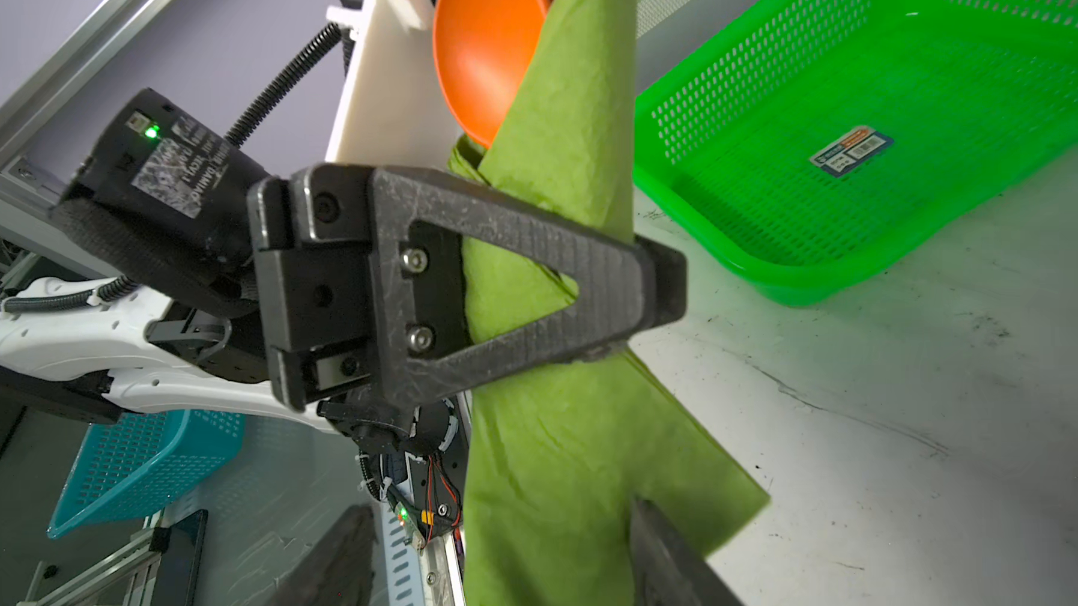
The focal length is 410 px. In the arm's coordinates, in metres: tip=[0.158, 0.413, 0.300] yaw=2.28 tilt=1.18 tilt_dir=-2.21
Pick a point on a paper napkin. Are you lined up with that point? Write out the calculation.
Paper napkin: pixel (556, 441)
Spot straight below the gripper: (674, 588)
Gap right in the picture ~ 0.020 m (measured in the arm's xy plane; from this camera angle, the point appears left of the landing spot)
Gap up in the picture ~ 0.012 m
Picture right, in the arm's axes = (cos(yaw), sin(yaw)) = (cos(2.28), sin(2.28)) = (-0.651, 0.759)
Picture up, in the arm's axes = (-sin(yaw), cos(yaw)) = (-0.759, -0.651)
Move = gap right * picture right + gap up * picture up = 0.020 * (-0.651, 0.759) + 0.012 * (-0.759, -0.651) = (-0.022, 0.007) m
Goal = tip + move = (0.158, 0.413) + (-0.022, 0.007) = (0.136, 0.420) m
Distance to move = sqrt((-0.022)**2 + 0.007**2) = 0.023 m
Lined up (within 0.02 m)? 0.023 >= 0.02, so no
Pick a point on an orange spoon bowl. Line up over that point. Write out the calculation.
Orange spoon bowl: pixel (486, 48)
Spot straight below the gripper: (674, 588)
Gap right in the picture ~ 0.028 m (measured in the arm's xy plane; from this camera angle, the point appears left of the landing spot)
Gap up in the picture ~ 0.085 m
Picture right, in the arm's axes = (cos(yaw), sin(yaw)) = (cos(2.28), sin(2.28)) = (-0.651, 0.759)
Picture up, in the arm's axes = (-sin(yaw), cos(yaw)) = (-0.759, -0.651)
Move = gap right * picture right + gap up * picture up = 0.028 * (-0.651, 0.759) + 0.085 * (-0.759, -0.651) = (-0.083, -0.034) m
Goal = tip + move = (0.158, 0.413) + (-0.083, -0.034) = (0.075, 0.379) m
Distance to move = sqrt((-0.083)**2 + (-0.034)**2) = 0.090 m
Lined up to begin with (within 0.02 m)? 0.090 >= 0.02, so no
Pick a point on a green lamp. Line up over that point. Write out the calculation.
Green lamp: pixel (150, 130)
Spot straight below the gripper: (674, 588)
Gap right in the picture ~ -0.096 m
Gap up in the picture ~ 0.113 m
Picture right, in the arm's axes = (cos(yaw), sin(yaw)) = (cos(2.28), sin(2.28)) = (-0.651, 0.759)
Picture up, in the arm's axes = (-sin(yaw), cos(yaw)) = (-0.759, -0.651)
Move = gap right * picture right + gap up * picture up = -0.096 * (-0.651, 0.759) + 0.113 * (-0.759, -0.651) = (-0.023, -0.146) m
Goal = tip + move = (0.158, 0.413) + (-0.023, -0.146) = (0.135, 0.267) m
Distance to move = sqrt((-0.023)**2 + (-0.146)**2) = 0.148 m
Lined up to begin with (within 0.02 m)? 0.148 >= 0.02, so no
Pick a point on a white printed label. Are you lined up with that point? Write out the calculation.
White printed label: pixel (175, 172)
Spot straight below the gripper: (674, 588)
Gap right in the picture ~ -0.096 m
Gap up in the picture ~ 0.105 m
Picture right, in the arm's axes = (cos(yaw), sin(yaw)) = (cos(2.28), sin(2.28)) = (-0.651, 0.759)
Picture up, in the arm's axes = (-sin(yaw), cos(yaw)) = (-0.759, -0.651)
Move = gap right * picture right + gap up * picture up = -0.096 * (-0.651, 0.759) + 0.105 * (-0.759, -0.651) = (-0.017, -0.141) m
Goal = tip + move = (0.158, 0.413) + (-0.017, -0.141) = (0.141, 0.272) m
Distance to move = sqrt((-0.017)**2 + (-0.141)**2) = 0.142 m
Lined up (within 0.02 m)? 0.142 >= 0.02, so no
